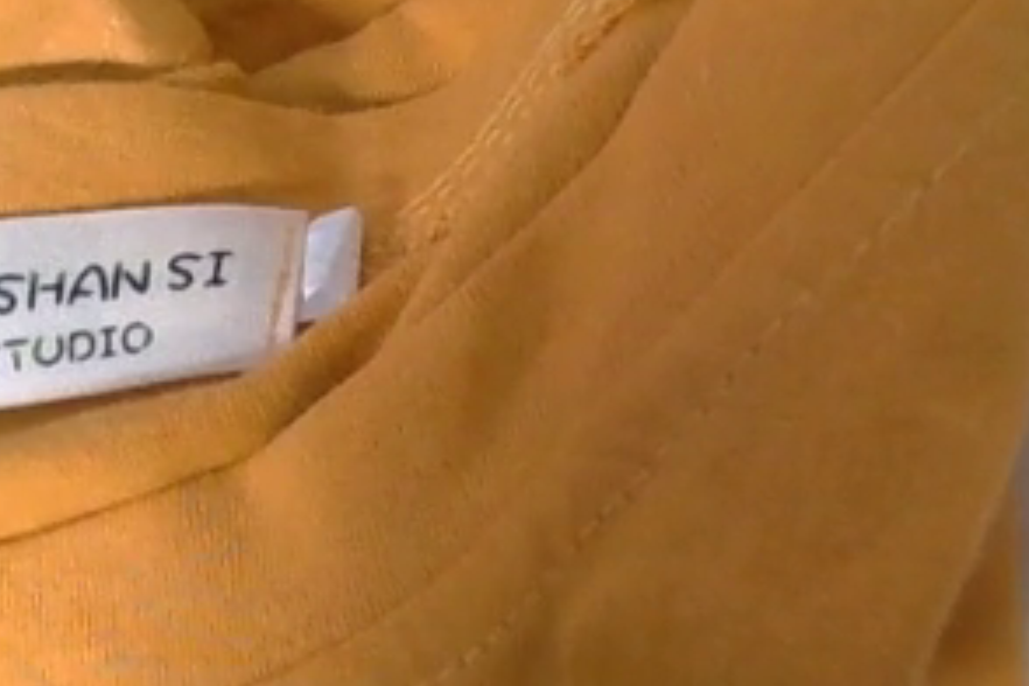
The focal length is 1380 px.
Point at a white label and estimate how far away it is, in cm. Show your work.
Location: (78, 309)
Opposite edges: (97, 213), (122, 389)
Apparent size = √((122 - 97)² + (389 - 213)²) = 178 px
Actual size ≈ 1.5 cm
Depth = focal length · actual size / apparent size = 1380 · 1.5 / 178 = 11.6 cm
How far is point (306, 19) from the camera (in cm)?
13.5
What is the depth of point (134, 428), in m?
0.112
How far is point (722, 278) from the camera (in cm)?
9.6
